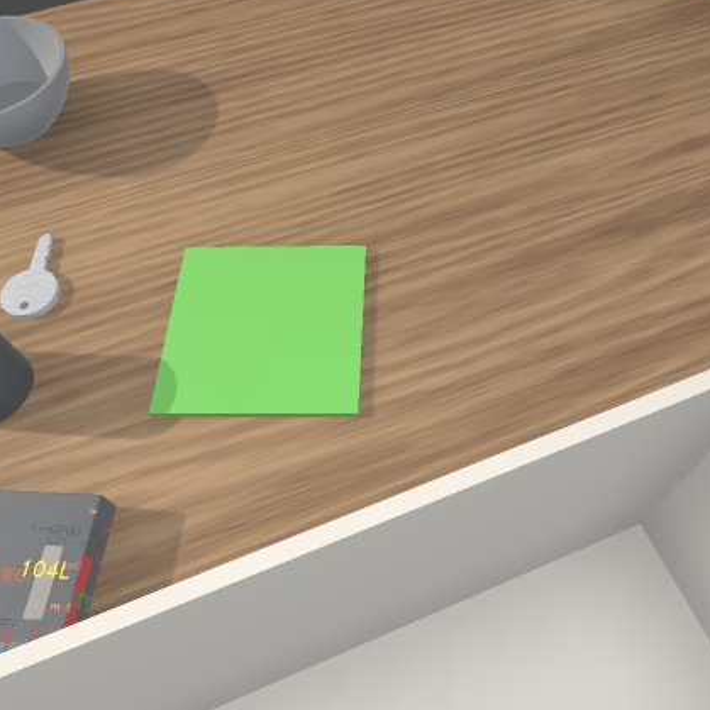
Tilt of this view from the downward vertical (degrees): 30°
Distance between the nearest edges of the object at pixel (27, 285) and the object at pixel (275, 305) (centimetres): 5.5 centimetres
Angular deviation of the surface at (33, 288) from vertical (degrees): 90°
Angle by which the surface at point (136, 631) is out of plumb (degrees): 1°
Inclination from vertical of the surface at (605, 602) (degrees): 90°
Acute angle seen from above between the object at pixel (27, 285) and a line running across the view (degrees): 71°
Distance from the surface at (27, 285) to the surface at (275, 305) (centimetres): 11.6 centimetres
